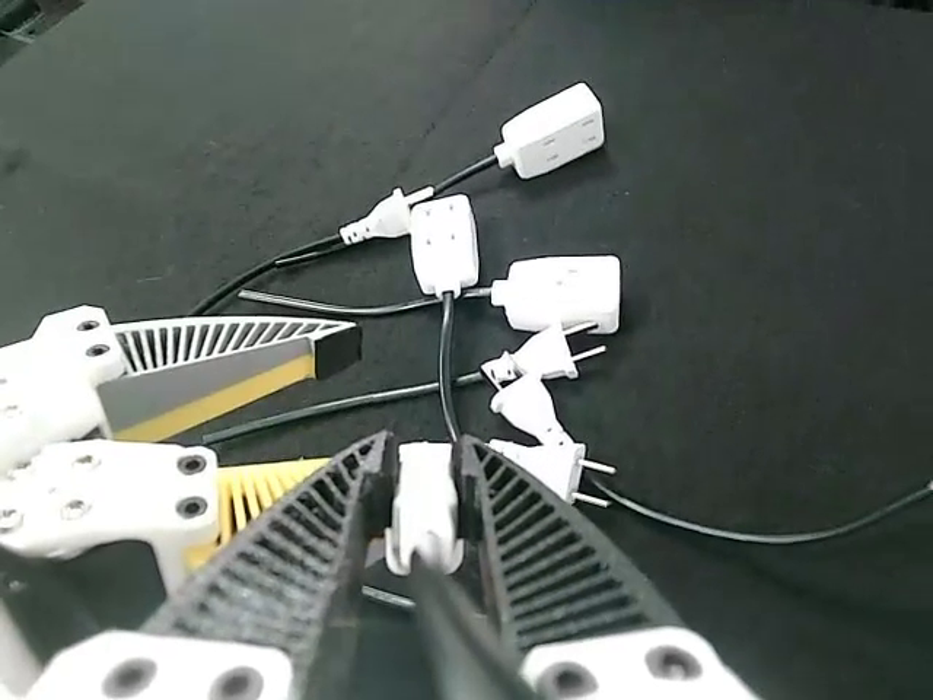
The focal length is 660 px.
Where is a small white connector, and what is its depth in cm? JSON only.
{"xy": [445, 254], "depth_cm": 30.0}
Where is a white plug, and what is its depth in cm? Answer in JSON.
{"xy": [559, 130], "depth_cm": 31.6}
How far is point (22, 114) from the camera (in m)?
0.45
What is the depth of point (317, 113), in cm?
38.2
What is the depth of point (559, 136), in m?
0.32
